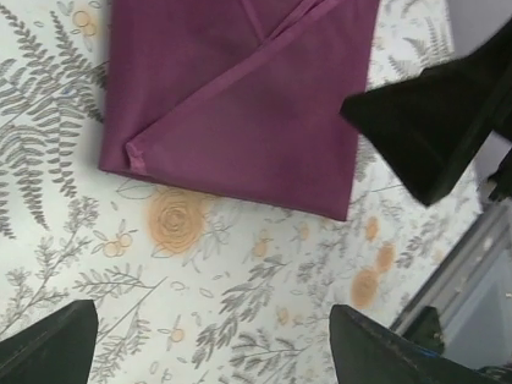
In the left-right direction, how far is the cloth seen at x=240, y=54 from the fingers?
Right 1.6 cm
how far in front of the tool tip is the cloth seen at x=240, y=54, along the approach
1. 47.3 cm
2. 21.9 cm
3. 101.8 cm
4. 10.2 cm
2
